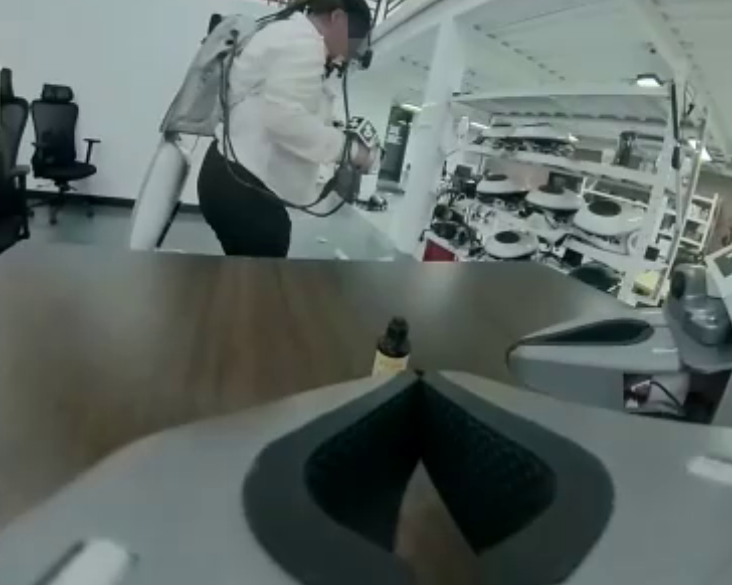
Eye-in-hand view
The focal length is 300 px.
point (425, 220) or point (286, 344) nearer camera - point (286, 344)
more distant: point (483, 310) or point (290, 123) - point (290, 123)
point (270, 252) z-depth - 92cm
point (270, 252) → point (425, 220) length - 204cm
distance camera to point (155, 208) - 78cm
